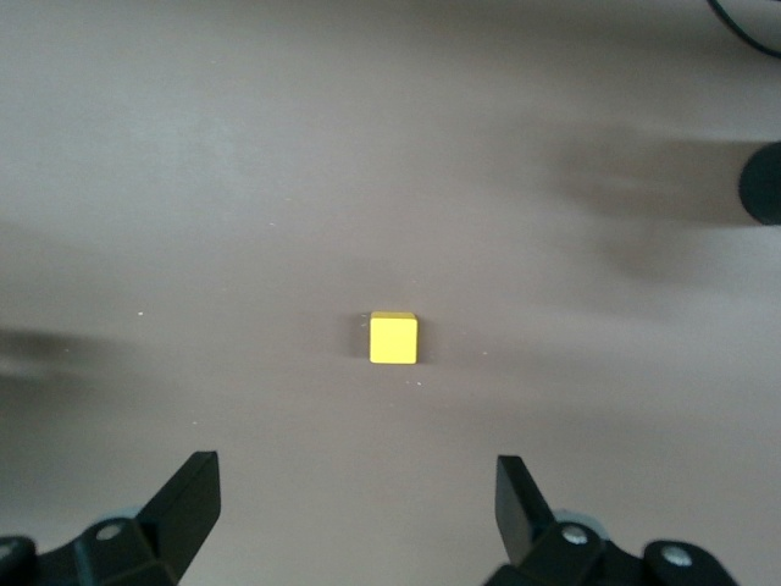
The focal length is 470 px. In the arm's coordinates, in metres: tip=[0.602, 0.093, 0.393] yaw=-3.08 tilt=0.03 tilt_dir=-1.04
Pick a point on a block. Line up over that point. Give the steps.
Block: at (393, 337)
Spot straight below the gripper: (384, 320)
Gap right in the picture ≈ 0.009 m
Gap up in the picture ≈ -0.019 m
Picture right, in the arm's axes = (cos(yaw), sin(yaw)) = (cos(-3.08), sin(-3.08)) = (-0.998, -0.062)
Picture up, in the arm's axes = (-sin(yaw), cos(yaw)) = (0.062, -0.998)
Move = gap right × picture right + gap up × picture up = 0.009 × (-0.998, -0.062) + (-0.019) × (0.062, -0.998) = (-0.010, 0.018) m
Target = tip + move = (0.602, 0.093) + (-0.010, 0.018) = (0.592, 0.111) m
Distance to move = √((-0.010)² + 0.018²) = 0.021 m
Lined up before moving (within 0.02 m)? 0.021 ≥ 0.02, so no
